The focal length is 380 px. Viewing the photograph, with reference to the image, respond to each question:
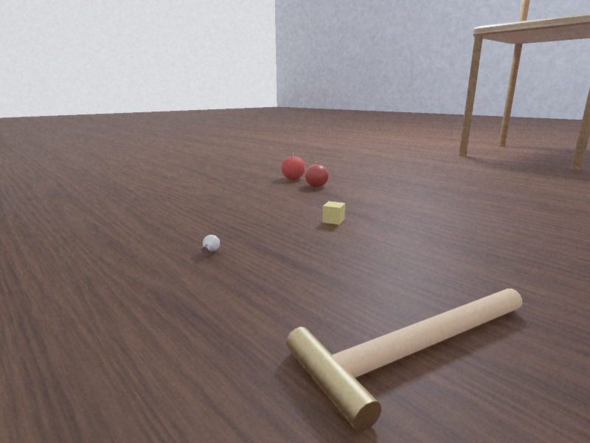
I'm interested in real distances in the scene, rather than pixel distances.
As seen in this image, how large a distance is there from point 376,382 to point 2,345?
0.380m

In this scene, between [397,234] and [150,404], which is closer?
[150,404]

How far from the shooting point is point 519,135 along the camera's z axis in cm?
217.7

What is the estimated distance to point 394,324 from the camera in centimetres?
43.0

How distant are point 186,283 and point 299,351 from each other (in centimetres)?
22.9

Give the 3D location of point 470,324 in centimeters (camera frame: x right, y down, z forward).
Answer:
(18.5, 10.9, 40.4)

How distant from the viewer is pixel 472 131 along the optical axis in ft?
7.803

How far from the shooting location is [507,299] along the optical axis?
435 mm

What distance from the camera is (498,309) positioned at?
42.5 centimetres

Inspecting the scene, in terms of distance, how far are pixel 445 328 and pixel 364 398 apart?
14.0 centimetres

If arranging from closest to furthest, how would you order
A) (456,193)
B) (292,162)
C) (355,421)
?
(355,421) → (456,193) → (292,162)

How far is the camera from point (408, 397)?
0.328m

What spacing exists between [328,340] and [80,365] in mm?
244

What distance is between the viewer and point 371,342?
358 millimetres

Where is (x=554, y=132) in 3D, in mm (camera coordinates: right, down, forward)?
(1566, -537, 2315)

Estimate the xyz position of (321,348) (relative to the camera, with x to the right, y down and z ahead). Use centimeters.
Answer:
(2.4, 11.6, 34.9)

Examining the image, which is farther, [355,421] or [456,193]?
[456,193]

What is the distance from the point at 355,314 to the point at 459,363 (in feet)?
0.404

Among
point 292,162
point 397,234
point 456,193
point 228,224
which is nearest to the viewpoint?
point 397,234

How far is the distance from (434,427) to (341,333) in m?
0.136

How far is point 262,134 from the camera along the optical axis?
7.598 feet

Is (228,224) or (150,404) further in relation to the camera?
(228,224)

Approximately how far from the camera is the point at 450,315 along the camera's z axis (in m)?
0.401
